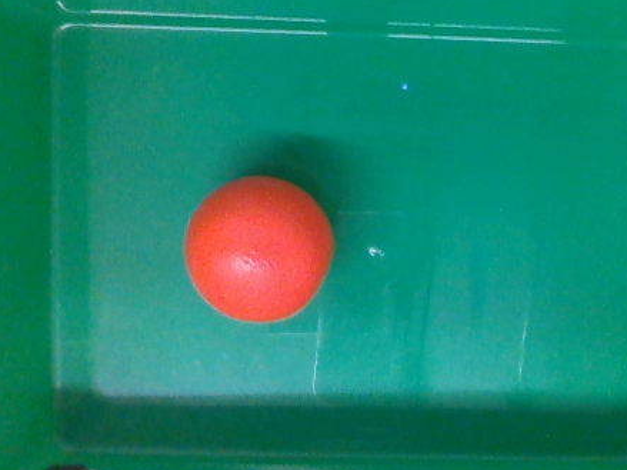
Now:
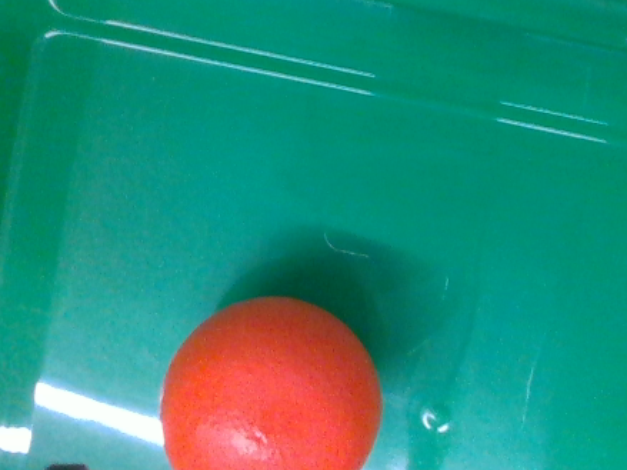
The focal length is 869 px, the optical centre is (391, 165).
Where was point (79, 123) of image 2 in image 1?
[96, 87]
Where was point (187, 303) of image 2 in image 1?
[194, 199]
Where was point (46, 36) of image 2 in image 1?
[61, 29]
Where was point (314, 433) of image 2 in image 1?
[290, 250]
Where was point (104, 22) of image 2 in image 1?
[103, 12]
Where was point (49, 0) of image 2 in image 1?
[58, 3]
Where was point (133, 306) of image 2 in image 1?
[156, 207]
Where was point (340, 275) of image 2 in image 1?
[295, 161]
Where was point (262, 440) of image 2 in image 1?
[256, 259]
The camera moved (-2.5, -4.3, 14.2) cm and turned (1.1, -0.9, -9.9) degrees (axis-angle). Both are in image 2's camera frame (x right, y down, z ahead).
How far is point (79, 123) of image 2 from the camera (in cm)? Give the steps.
In image 1: (96, 87)
Lens distortion: small
Without the rotation = (96, 87) rotated by (-1.1, 0.9, 9.9) degrees = (128, 56)
Parallax in y = 56 - 123 = -67 px
Pixels from centre = 56 - 165 = -109 px
Depth = (focal length * move down - pixels from centre * move ahead) / parallax = (869 * (-4.3) - (-109) * 14.2) / (-67) = (-3736.7 - (-1547.8)) / (-67) = -2188.9 / (-67) = 32.7 cm
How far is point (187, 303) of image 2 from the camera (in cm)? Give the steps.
In image 1: (194, 199)
Lens distortion: small
Without the rotation = (194, 199) rotated by (-1.1, 0.9, 9.9) degrees = (204, 182)
Parallax in y = 182 - 303 = -121 px
Pixels from centre = 182 - 165 = 17 px
Depth = (focal length * move down - pixels from centre * move ahead) / parallax = (869 * (-4.3) - 17 * 14.2) / (-121) = (-3736.7 - 241.4) / (-121) = -3978.1 / (-121) = 32.9 cm
